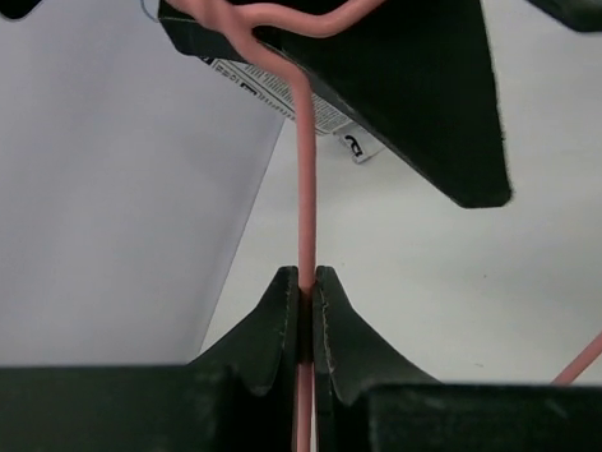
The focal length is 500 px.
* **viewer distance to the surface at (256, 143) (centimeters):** 81.6
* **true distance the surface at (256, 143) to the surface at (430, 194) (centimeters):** 37.6
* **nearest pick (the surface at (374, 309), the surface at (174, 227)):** surface at (374, 309)
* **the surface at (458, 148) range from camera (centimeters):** 13.3
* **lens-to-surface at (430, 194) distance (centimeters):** 51.9
